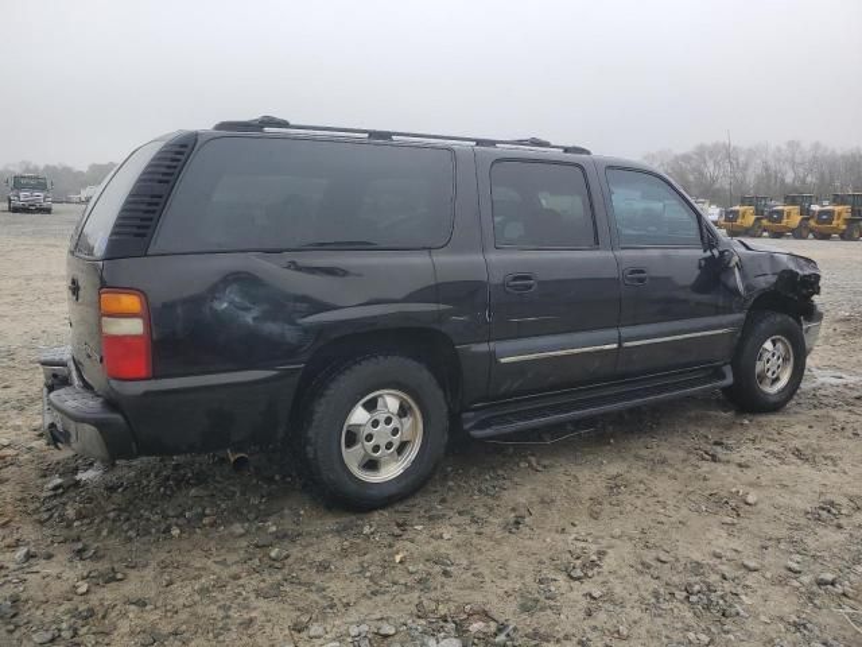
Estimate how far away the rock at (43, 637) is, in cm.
255.7
